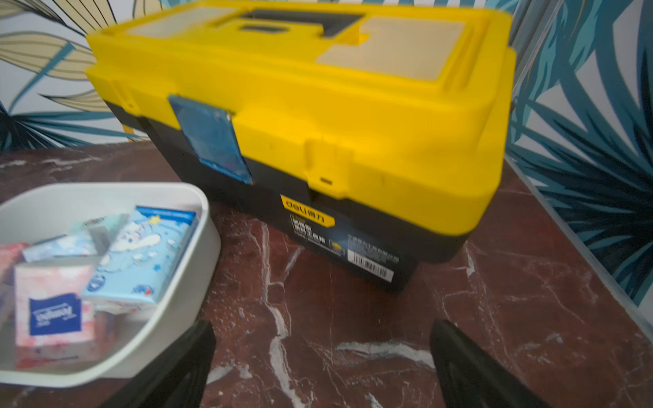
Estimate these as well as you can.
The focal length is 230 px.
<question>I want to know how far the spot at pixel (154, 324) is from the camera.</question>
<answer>I'd say 16.2 cm.</answer>
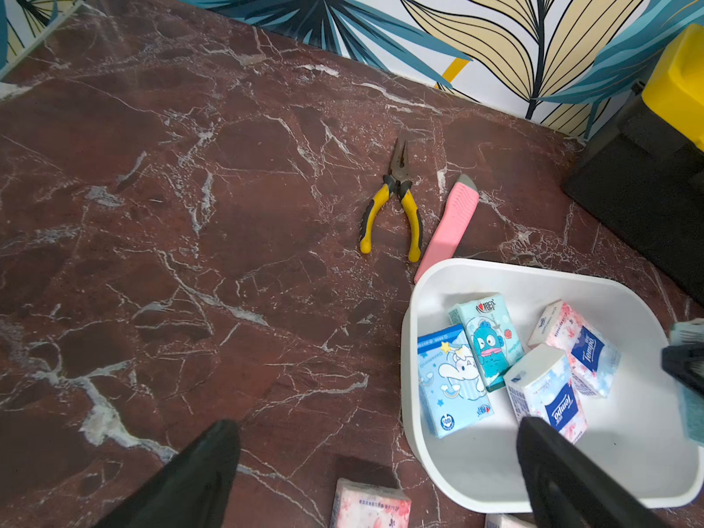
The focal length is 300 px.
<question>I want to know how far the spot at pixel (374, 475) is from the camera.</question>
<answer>I'd say 23.3 cm.</answer>
